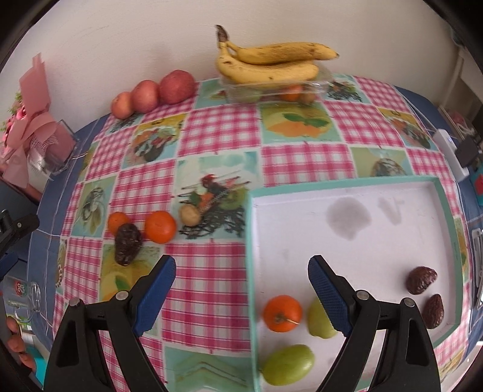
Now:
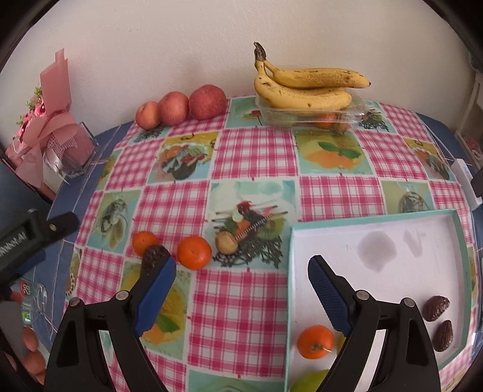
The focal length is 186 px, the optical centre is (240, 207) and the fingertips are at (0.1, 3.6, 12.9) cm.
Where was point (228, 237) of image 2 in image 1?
[190, 209]
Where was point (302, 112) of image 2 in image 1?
[263, 85]
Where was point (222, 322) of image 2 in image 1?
[191, 295]
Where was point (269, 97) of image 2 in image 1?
[230, 75]
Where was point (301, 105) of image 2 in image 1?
[262, 78]
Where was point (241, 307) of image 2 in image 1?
[207, 278]
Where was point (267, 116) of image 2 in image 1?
[230, 94]
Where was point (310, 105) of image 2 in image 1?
[272, 78]
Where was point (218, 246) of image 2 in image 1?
[182, 219]
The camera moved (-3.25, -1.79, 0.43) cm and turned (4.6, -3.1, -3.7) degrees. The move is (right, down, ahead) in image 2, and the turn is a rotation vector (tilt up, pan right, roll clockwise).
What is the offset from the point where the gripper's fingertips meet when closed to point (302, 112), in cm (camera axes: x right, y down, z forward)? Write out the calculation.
Same point in image 1: (263, 85)
Lens distortion: too large to triangulate
Depth by eye: about 23.3 cm
Right of the camera: about 8.9 cm
Down from the camera: about -13.8 cm
Offset = (right, down, depth) - fingertips = (8.9, -13.8, 23.3) - (0.1, 3.6, 12.9) = (8.8, -17.4, 10.4) cm
Would closing now pinch that exact spot? no
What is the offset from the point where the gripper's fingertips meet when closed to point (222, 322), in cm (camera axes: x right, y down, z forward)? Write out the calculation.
Same point in image 1: (191, 295)
Lens distortion: too large to triangulate
Depth by eye: about 17.3 cm
Right of the camera: about -1.9 cm
Down from the camera: about 12.6 cm
Offset = (right, down, depth) - fingertips = (-1.9, 12.6, 17.3) - (0.1, 3.6, 12.9) = (-2.0, 9.0, 4.4) cm
Would closing now pinch that exact spot? no
